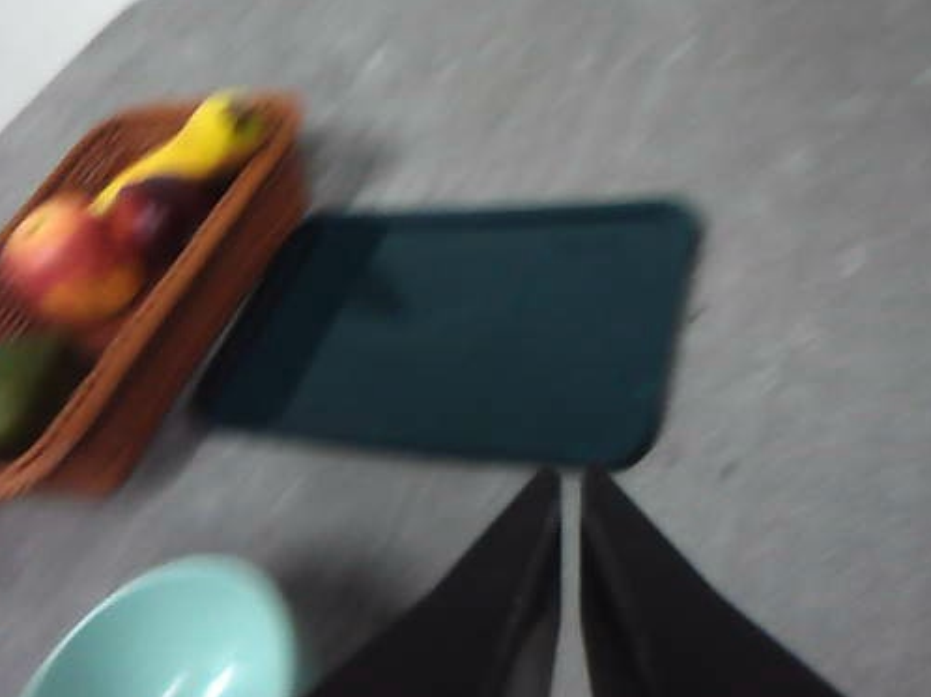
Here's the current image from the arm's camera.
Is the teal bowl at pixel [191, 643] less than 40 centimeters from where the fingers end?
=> yes
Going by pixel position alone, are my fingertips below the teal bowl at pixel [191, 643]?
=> no
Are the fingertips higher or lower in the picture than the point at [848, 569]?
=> higher
